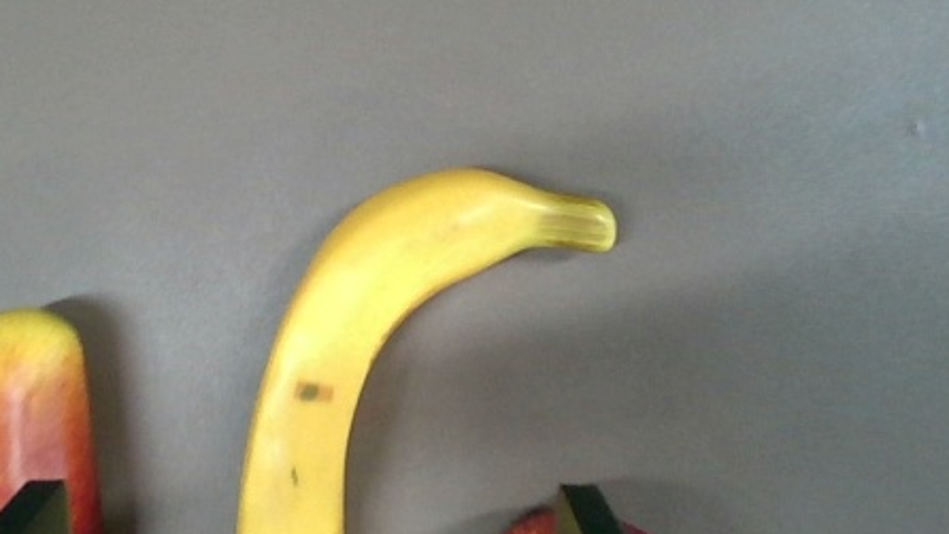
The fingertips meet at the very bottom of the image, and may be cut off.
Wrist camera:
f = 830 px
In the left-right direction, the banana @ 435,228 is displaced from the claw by 3.2 centimetres right.
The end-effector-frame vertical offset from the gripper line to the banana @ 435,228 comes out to 5.0 centimetres up.
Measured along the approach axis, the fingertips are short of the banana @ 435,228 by 9.9 centimetres.
